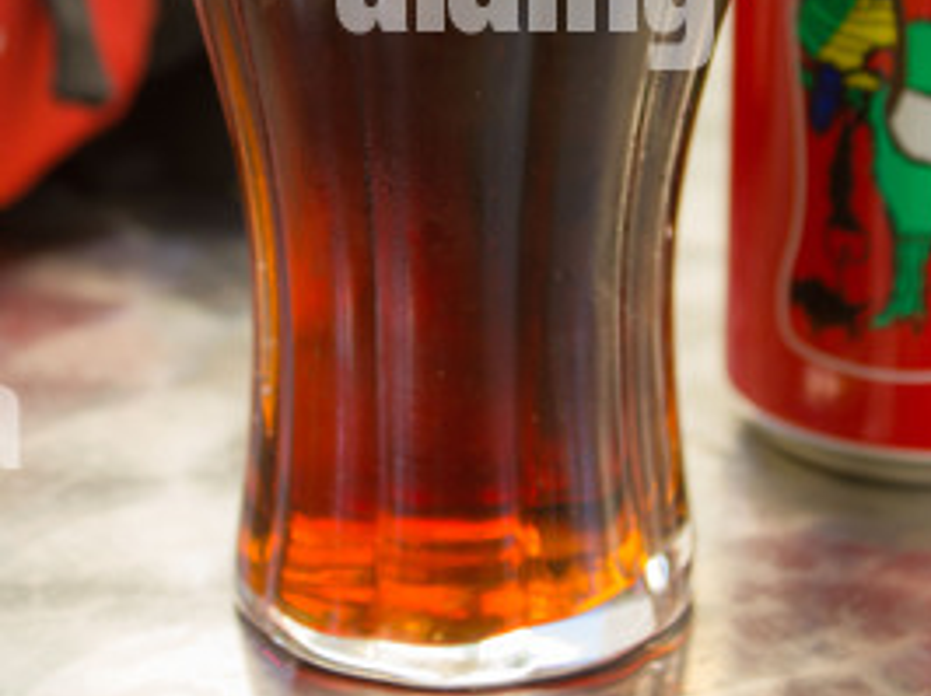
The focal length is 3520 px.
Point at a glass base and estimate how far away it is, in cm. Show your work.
Pixel: (502, 648)
Opposite edges: (267, 638), (687, 610)
Size in pixels = √((687 − 267)² + (638 − 610)²) = 421 px
Real size ≈ 4.9 cm
Distance from the camera = focal length × real size / size in pixels = 3520 × 4.9 / 421 = 41.0 cm
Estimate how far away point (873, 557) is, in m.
0.43
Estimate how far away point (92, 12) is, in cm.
52.9
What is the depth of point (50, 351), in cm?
49.0
